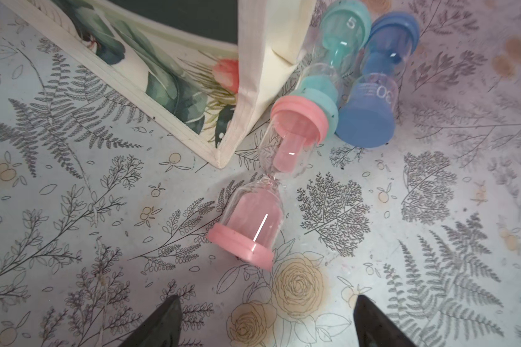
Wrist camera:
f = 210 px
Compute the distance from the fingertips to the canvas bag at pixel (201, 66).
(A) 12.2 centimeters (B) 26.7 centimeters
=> A
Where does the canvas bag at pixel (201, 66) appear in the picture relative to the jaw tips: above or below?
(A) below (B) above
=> B
